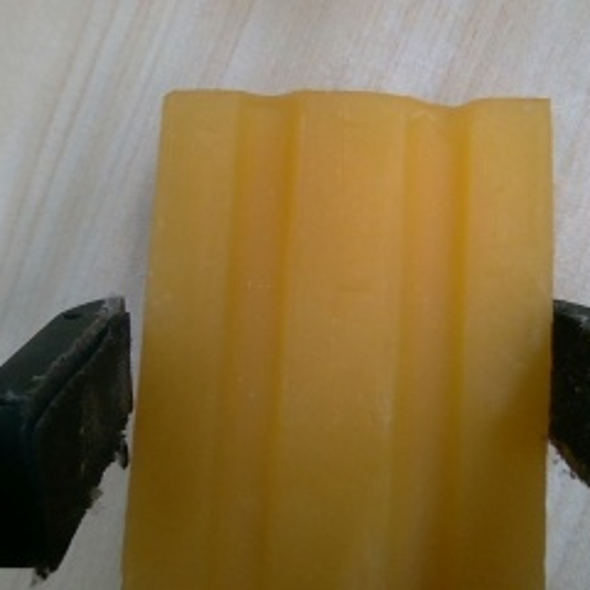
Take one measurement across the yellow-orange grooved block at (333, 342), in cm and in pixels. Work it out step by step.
Real size ≈ 6.0 cm
Edge pixels: (143, 338), (549, 347)
Apparent size = √((549 − 143)² + (347 − 338)²) = 406 px
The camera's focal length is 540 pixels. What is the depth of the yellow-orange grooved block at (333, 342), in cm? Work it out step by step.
Distance from the camera = focal length × real size / apparent size = 540 × 6.0 / 406 = 8.0 cm
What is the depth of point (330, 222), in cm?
9.3
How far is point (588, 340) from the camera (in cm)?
7.9
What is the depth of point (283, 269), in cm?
9.3
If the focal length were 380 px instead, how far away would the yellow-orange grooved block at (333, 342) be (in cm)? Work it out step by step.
Distance from the camera = focal length × real size / apparent size = 380 × 6.0 / 406 = 5.6 cm
